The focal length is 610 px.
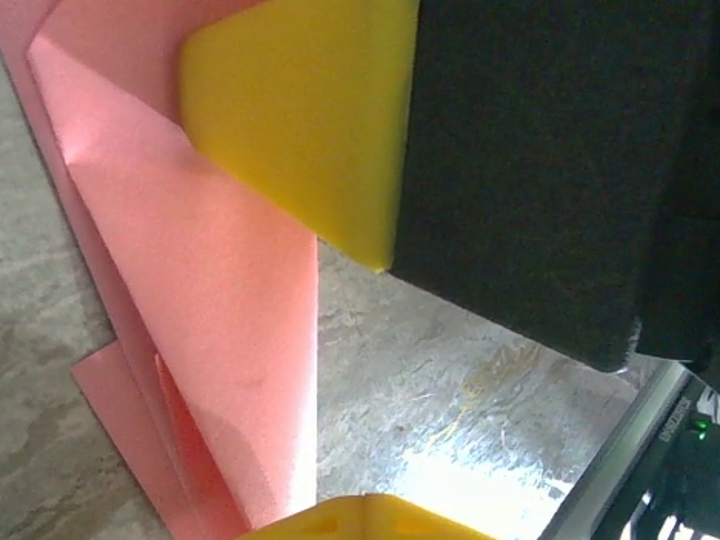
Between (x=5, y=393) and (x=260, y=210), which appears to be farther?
(x=260, y=210)

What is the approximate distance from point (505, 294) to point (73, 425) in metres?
0.063

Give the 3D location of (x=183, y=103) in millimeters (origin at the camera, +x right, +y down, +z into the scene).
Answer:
(-26, -24, 89)

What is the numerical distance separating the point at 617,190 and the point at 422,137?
21 millimetres

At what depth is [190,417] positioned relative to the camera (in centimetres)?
9.9

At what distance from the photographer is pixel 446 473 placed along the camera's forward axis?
0.164 m

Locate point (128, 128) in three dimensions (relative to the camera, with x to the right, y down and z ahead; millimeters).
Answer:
(-33, -20, 85)

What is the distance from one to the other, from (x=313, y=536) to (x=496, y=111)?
0.182 ft

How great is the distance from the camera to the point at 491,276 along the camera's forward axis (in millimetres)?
68

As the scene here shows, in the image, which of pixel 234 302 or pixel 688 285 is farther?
pixel 234 302

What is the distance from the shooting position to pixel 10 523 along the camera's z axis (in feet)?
0.259

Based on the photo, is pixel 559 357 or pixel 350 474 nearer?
pixel 350 474

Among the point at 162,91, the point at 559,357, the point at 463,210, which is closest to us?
the point at 463,210

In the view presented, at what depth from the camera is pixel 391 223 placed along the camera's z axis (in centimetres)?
7.2

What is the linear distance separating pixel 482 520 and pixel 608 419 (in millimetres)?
106

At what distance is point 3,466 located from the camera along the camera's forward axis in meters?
0.078

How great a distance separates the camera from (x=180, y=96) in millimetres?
90

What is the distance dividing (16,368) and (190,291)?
27 mm

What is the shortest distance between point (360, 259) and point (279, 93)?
0.074 ft

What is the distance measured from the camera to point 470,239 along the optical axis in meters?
0.068

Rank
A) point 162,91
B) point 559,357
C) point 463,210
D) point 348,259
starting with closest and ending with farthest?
point 463,210, point 162,91, point 348,259, point 559,357

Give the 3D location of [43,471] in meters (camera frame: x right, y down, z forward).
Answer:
(-0.044, 0.028, 0.082)

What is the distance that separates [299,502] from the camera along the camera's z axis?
121 mm
